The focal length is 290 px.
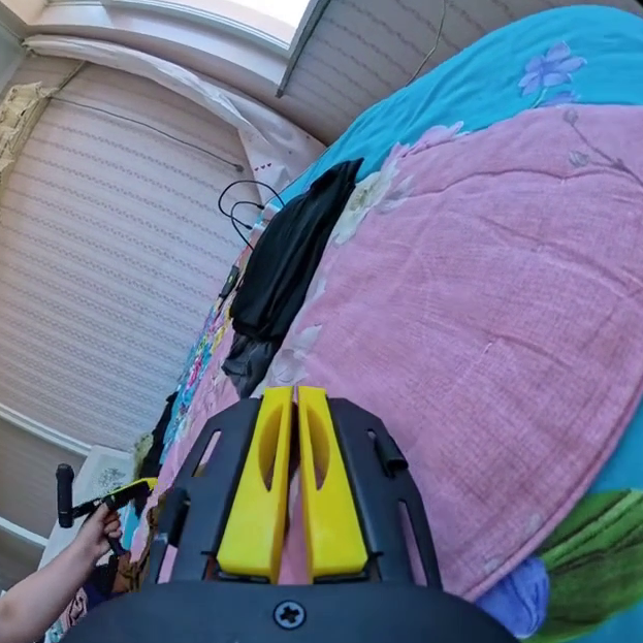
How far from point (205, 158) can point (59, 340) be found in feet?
6.484

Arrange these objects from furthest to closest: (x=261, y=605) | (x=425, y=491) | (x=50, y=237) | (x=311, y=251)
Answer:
1. (x=50, y=237)
2. (x=311, y=251)
3. (x=425, y=491)
4. (x=261, y=605)

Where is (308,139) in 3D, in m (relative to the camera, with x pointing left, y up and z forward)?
(0.064, 1.363, 1.985)

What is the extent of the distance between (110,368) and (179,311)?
850 millimetres

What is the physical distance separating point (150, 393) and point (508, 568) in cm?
281.5

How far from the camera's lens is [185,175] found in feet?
6.522

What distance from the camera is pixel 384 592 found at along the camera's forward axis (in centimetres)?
3.8

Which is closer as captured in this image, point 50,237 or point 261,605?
point 261,605

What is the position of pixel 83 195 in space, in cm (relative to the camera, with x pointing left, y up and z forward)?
(181.1, 112.4, 172.9)

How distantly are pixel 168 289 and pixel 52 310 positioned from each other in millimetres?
1104

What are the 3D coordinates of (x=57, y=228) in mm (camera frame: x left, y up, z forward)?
(2070, 899, 1699)

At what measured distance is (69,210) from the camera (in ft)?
5.615

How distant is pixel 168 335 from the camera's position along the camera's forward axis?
2.247 m

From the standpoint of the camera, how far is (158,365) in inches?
89.26

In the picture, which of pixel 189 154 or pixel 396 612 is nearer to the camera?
pixel 396 612

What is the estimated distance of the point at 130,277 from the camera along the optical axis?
203.5 cm

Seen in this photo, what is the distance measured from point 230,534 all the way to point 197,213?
2.429 metres

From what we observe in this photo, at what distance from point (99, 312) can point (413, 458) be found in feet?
8.739

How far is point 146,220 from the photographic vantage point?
1973 mm

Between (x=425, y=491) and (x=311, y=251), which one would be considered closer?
(x=425, y=491)

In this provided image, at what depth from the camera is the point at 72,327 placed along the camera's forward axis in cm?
192.1

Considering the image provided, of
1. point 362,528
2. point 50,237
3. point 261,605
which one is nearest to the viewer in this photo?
point 261,605

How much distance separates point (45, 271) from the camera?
5.676ft
